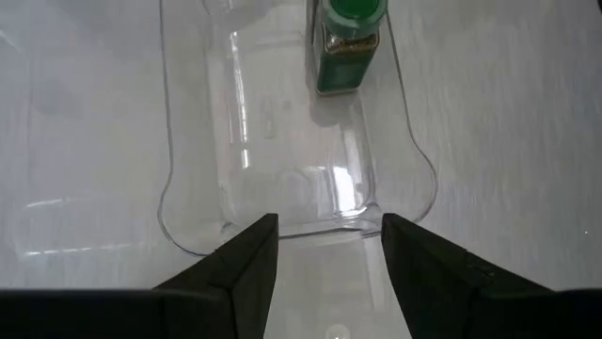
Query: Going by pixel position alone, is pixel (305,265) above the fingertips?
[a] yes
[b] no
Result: [b] no
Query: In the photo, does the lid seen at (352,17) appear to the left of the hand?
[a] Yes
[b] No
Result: [b] No
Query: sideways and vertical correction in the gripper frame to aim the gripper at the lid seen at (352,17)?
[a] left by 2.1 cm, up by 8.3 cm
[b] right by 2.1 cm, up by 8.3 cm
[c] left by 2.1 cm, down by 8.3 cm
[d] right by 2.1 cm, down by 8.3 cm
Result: [b] right by 2.1 cm, up by 8.3 cm
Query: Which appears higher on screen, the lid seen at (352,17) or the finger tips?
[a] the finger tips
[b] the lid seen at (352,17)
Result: [b] the lid seen at (352,17)
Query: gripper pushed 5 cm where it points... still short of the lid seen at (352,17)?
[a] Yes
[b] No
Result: [a] Yes
